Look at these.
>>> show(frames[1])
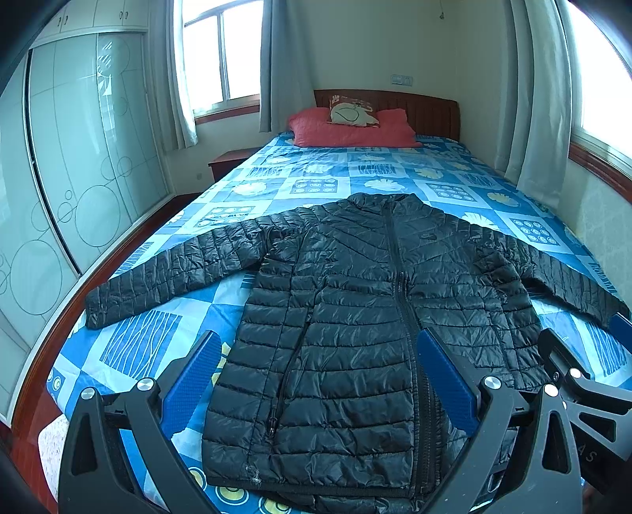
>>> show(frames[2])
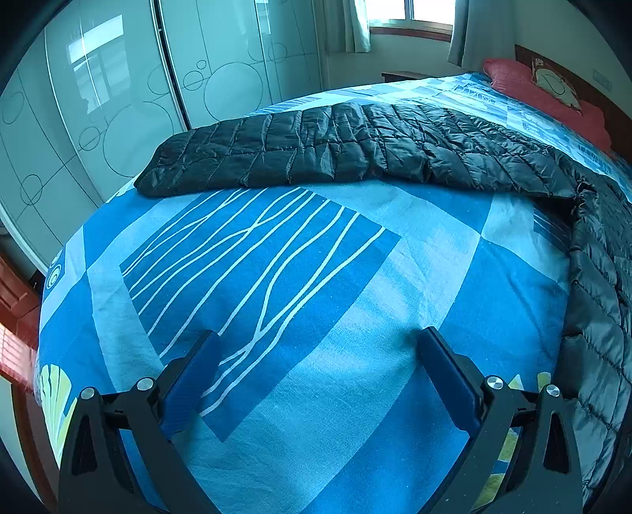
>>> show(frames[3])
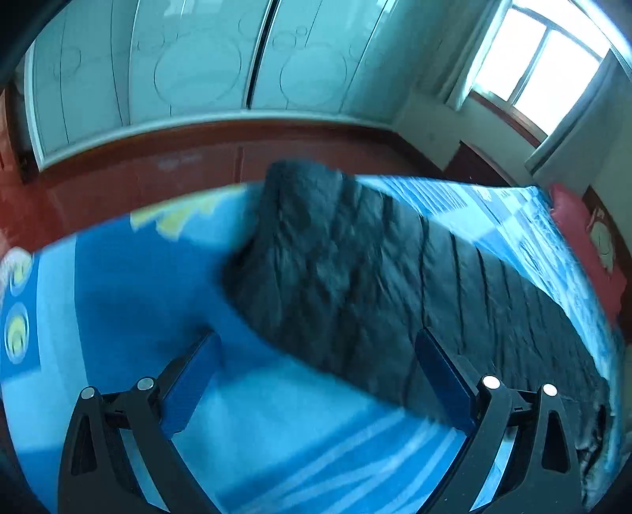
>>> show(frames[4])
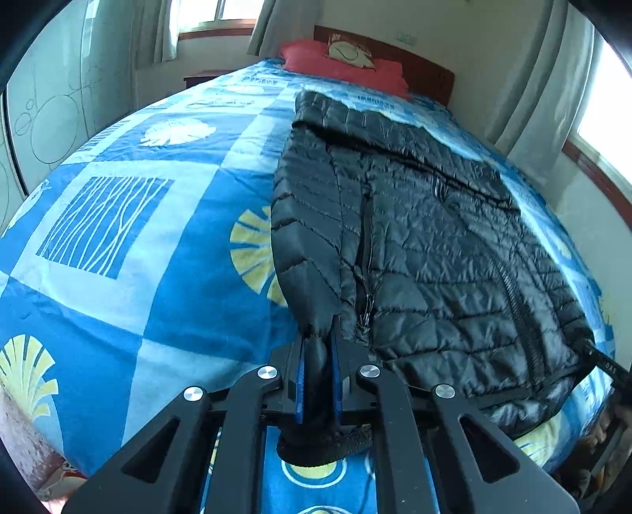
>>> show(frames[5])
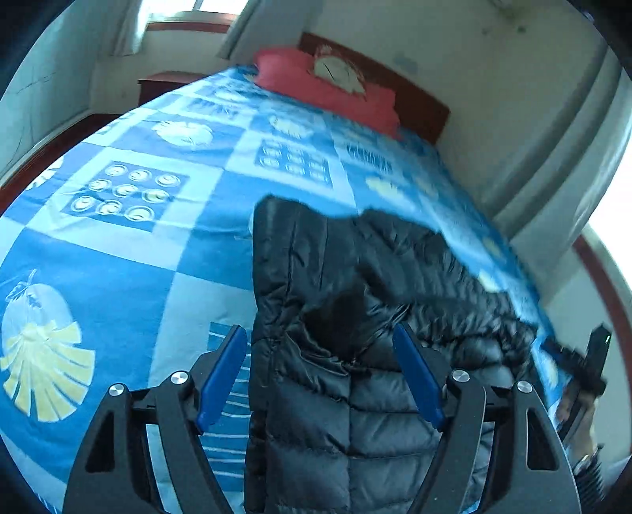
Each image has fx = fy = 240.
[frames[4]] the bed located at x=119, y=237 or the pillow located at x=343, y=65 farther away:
The pillow
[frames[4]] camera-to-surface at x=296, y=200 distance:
203 mm
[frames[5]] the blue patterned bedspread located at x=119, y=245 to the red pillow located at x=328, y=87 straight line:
1151 mm
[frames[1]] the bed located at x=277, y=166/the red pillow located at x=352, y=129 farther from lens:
The red pillow
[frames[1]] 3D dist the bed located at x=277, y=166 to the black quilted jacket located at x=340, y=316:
903 mm
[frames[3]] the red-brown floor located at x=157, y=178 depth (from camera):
950 mm
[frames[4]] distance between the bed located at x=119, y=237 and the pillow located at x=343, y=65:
1516 mm
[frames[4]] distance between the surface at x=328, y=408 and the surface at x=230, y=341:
84 mm
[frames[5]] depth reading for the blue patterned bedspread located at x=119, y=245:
185 mm
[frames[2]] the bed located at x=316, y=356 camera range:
99 mm
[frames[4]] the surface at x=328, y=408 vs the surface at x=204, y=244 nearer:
The surface at x=328, y=408
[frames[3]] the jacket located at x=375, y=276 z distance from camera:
136 mm
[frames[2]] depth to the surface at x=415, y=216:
146 mm
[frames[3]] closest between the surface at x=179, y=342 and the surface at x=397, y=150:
The surface at x=179, y=342
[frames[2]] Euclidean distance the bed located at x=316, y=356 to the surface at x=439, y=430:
64 mm
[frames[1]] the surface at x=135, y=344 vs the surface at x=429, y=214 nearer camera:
The surface at x=135, y=344
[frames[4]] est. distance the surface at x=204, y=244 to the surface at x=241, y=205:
62 mm
